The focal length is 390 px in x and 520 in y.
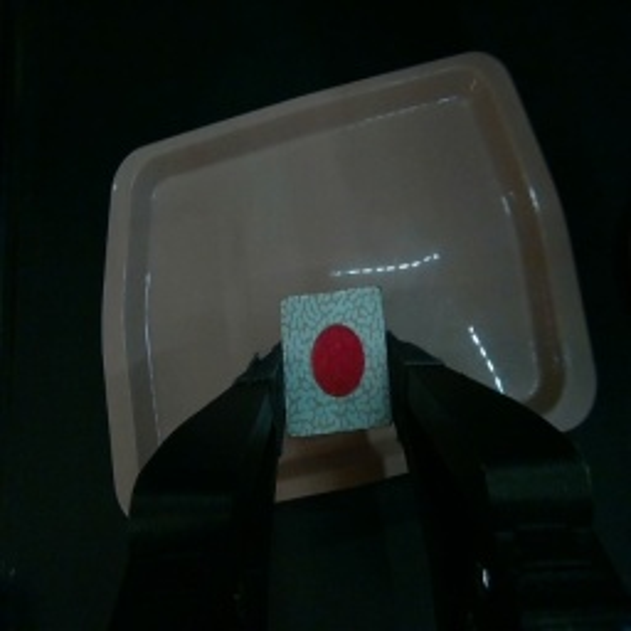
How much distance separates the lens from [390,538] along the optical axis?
0.538ft

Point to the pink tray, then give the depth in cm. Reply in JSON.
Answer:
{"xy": [186, 274], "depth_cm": 20.2}

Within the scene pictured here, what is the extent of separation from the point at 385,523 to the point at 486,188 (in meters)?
0.134

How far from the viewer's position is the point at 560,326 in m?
0.172

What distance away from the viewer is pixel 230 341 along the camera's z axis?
0.625 feet

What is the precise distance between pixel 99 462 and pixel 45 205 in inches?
4.77

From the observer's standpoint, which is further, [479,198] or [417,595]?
[479,198]

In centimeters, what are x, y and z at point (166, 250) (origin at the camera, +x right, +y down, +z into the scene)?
(-8.1, -2.5, 20.7)

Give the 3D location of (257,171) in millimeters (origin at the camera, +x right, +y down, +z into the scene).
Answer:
(-33, -59, 214)

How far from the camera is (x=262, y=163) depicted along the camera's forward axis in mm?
215

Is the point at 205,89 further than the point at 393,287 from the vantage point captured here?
Yes

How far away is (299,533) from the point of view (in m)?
0.167

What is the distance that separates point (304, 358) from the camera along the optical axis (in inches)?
4.66

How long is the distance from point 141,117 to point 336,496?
199mm

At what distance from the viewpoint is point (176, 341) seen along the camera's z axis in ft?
0.634

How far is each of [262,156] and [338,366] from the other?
13.2 cm

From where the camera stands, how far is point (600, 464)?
0.164 metres

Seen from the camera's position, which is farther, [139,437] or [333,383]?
[139,437]
